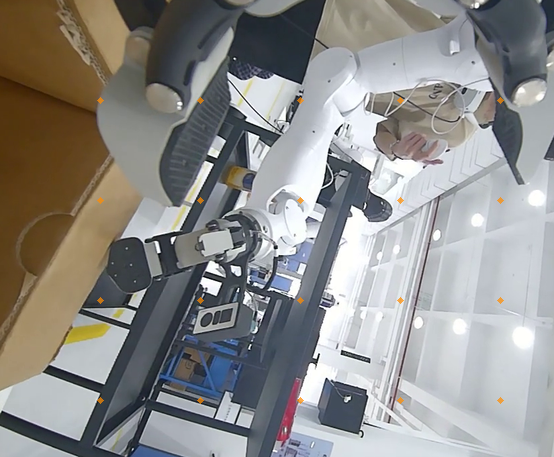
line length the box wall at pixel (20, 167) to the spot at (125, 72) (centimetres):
27.9
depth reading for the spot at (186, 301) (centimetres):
96.7
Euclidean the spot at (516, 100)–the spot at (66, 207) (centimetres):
32.1
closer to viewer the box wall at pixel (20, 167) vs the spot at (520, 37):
spot at (520, 37)
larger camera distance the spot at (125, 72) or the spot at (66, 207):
spot at (66, 207)
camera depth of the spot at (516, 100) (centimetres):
7.0
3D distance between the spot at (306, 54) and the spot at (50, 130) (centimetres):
75.5
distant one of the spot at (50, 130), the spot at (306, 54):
spot at (306, 54)
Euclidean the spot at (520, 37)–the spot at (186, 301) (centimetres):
98.6
